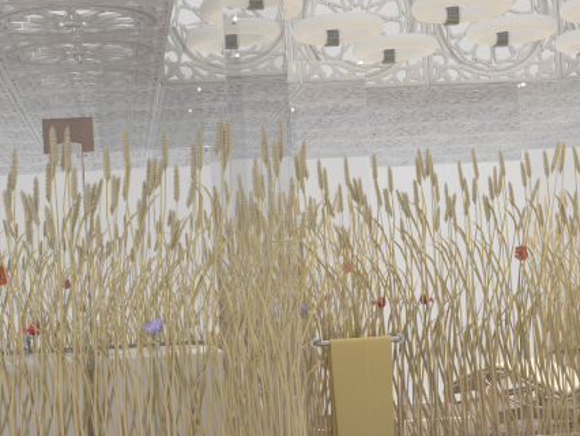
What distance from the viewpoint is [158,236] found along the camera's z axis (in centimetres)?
426

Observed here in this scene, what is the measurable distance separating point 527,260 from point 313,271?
1.01 metres

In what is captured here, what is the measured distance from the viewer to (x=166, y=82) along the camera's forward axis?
4.30m

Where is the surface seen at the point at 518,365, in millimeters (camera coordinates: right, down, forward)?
(1064, 693, 5700)

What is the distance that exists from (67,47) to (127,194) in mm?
561

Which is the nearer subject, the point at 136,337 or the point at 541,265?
the point at 136,337

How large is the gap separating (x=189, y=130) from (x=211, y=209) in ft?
0.96

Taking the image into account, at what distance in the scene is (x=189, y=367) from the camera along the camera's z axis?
4250 millimetres

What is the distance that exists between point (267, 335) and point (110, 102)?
3.27ft

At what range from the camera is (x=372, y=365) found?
5520 mm

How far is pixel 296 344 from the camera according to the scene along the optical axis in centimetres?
431

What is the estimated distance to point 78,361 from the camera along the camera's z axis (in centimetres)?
420

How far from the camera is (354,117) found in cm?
566

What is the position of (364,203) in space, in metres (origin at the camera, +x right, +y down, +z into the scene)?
(0.34, -0.06, 5.65)

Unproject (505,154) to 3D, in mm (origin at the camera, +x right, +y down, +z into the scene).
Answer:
(1007, -294, 5753)

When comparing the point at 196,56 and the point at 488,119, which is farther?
the point at 488,119

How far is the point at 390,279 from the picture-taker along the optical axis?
18.5 feet

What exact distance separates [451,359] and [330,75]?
4.70 ft

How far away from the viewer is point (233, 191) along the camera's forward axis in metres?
4.31

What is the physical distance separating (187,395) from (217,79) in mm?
1129

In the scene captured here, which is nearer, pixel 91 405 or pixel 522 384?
pixel 91 405
